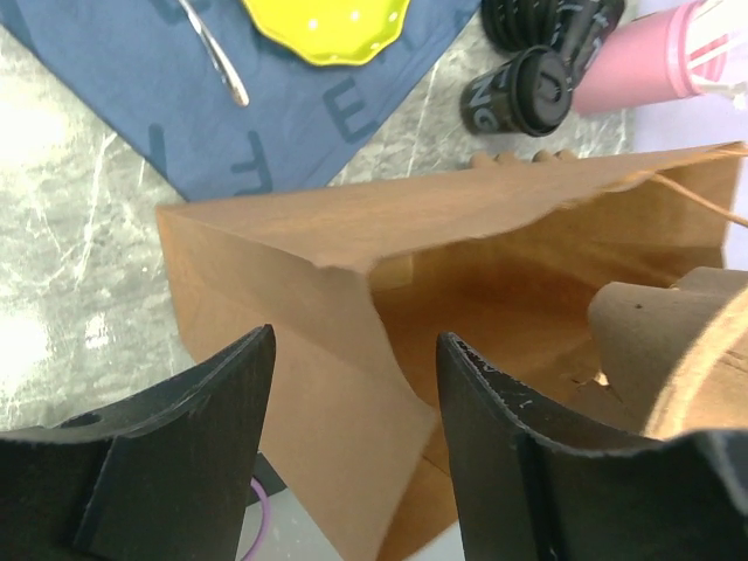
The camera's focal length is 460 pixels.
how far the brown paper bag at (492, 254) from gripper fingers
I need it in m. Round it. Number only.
0.29
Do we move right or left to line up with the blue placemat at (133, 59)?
left
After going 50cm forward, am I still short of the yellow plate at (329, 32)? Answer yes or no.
no
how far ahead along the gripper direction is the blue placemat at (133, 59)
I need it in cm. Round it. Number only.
27
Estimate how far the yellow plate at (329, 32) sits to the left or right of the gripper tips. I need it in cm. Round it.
4 to the left
